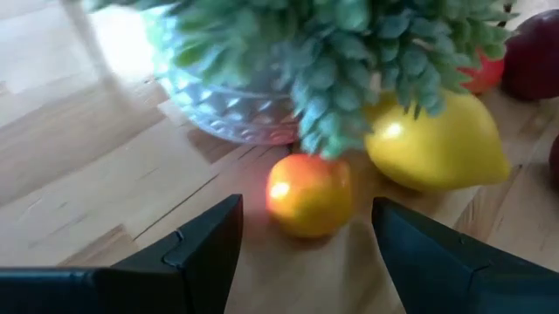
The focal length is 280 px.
**Question:** If the image were rotated 90 degrees clockwise, would the yellow lemon be below or above the small orange fruit seen at <307, 194>?
A: below
B: above
**Answer:** A: below

**Question:** Scanning the image from right to left, is the yellow lemon passed before the small orange fruit seen at <307, 194>?
A: no
B: yes
**Answer:** B: yes

